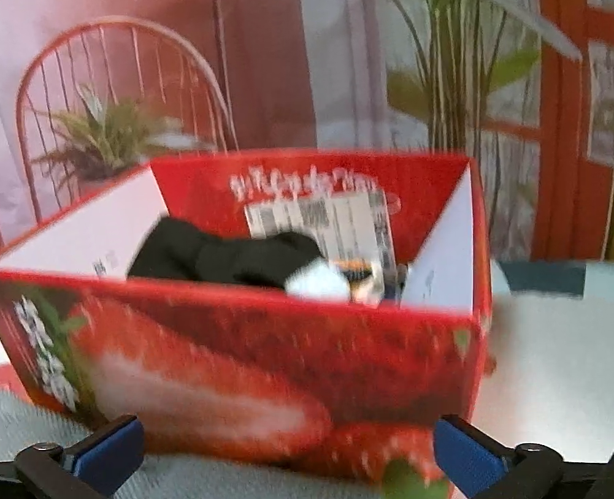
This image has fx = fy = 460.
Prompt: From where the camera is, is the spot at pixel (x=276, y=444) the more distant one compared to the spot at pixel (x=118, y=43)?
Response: Nope

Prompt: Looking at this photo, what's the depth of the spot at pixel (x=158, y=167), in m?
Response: 0.441 metres

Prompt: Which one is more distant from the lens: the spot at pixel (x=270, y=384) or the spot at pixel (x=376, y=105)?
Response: The spot at pixel (x=376, y=105)

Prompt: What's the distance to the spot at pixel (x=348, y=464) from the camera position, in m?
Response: 0.205 metres

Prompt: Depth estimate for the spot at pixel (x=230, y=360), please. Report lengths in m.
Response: 0.196 metres

